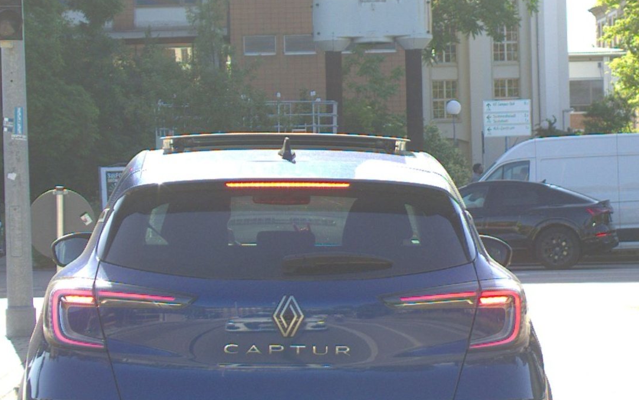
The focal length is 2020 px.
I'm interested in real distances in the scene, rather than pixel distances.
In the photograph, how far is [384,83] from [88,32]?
1028cm

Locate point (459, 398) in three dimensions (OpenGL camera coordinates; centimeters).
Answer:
(43, -61, -623)

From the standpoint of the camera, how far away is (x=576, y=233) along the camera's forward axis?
118ft

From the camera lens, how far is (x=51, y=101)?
5535 centimetres

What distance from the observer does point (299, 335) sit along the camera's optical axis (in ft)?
19.9

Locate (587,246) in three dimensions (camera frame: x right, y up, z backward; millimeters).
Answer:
(4739, -805, -35707)

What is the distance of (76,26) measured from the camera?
65777 millimetres

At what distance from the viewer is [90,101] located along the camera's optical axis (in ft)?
184

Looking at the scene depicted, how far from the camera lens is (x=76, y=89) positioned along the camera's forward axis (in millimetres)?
56533

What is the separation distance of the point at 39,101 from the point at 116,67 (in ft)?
30.9

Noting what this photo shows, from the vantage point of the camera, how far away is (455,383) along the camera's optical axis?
6.26 m

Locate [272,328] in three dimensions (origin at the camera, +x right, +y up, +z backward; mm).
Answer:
(-144, -389, -6191)

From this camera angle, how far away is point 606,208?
35.7 meters

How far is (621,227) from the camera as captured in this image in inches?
1398
